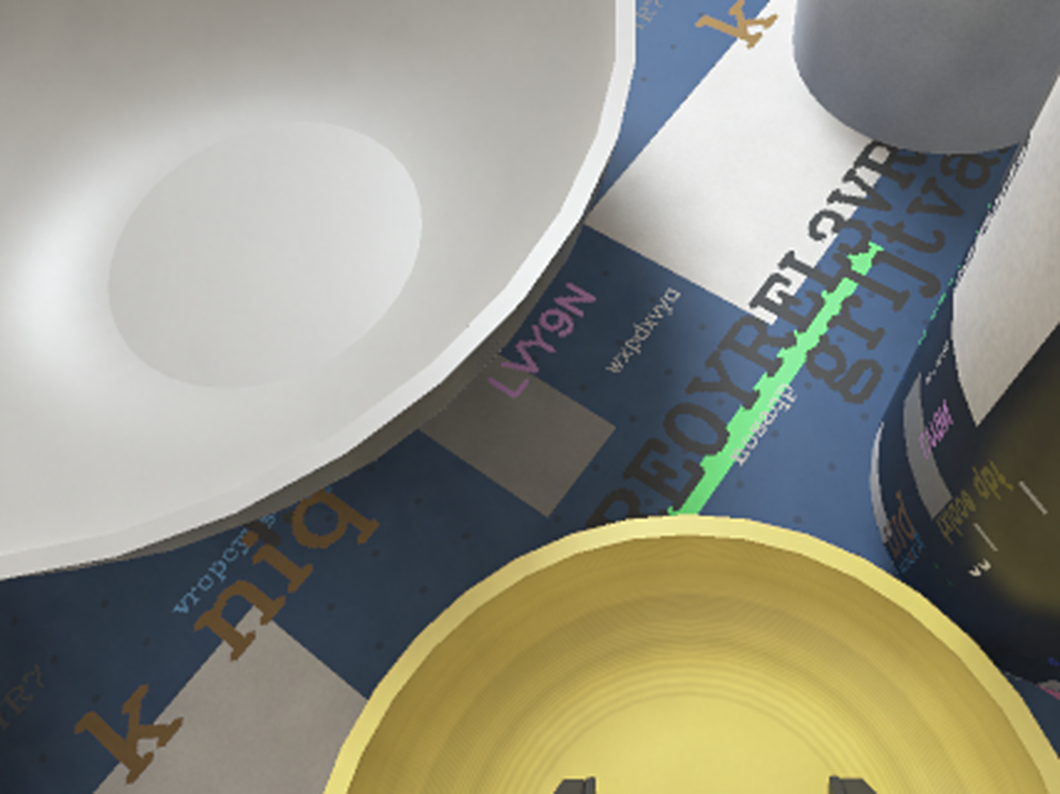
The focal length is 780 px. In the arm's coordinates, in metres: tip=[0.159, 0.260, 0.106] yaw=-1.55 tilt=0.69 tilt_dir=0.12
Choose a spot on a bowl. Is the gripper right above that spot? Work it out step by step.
Bowl: at (693, 743)
Where the gripper would land if lowered vertically: (711, 788)
Offset right in the picture ≈ -0.002 m
Offset up in the picture ≈ 0.007 m
Picture right, in the arm's axes = (cos(yaw), sin(yaw)) = (cos(-1.55), sin(-1.55)) = (0.021, -1.000)
Picture up, in the arm's axes = (-sin(yaw), cos(yaw)) = (1.000, 0.021)
Move = offset right × picture right + offset up × picture up = -0.002 × (0.021, -1.000) + 0.007 × (1.000, 0.021) = (0.007, 0.002) m
New position = tip + move = (0.159, 0.260) + (0.007, 0.002) = (0.166, 0.262) m
Length of the move = √(0.007² + 0.002²) = 0.007 m
Lined up (within 0.02 m)? 0.007 < 0.02, so yes
